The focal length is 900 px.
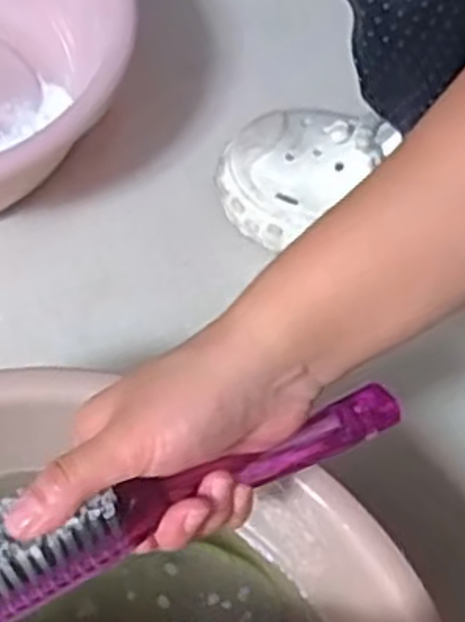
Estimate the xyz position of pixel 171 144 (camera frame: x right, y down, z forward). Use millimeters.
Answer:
(-50, -131, 730)

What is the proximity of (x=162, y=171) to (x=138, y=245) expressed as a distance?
2.71 inches

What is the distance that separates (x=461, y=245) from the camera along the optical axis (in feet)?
1.137

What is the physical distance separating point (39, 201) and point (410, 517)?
347mm

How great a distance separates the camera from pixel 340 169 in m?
0.631

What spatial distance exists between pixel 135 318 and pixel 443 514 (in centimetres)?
24.8

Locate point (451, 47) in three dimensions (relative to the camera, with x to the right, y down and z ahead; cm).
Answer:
(9.9, -12.0, 44.4)

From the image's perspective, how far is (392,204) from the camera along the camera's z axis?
0.349m

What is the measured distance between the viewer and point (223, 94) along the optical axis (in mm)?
773

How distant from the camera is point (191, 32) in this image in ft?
2.673

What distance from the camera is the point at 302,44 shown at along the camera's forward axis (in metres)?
0.809

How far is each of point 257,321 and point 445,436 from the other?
30.3 cm

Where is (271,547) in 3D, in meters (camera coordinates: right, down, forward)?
(0.020, 0.125, 0.473)

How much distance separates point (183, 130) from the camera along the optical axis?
74.3 cm

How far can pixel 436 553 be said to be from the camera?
57.1cm

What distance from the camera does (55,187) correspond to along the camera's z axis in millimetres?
680

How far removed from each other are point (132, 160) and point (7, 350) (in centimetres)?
19.0
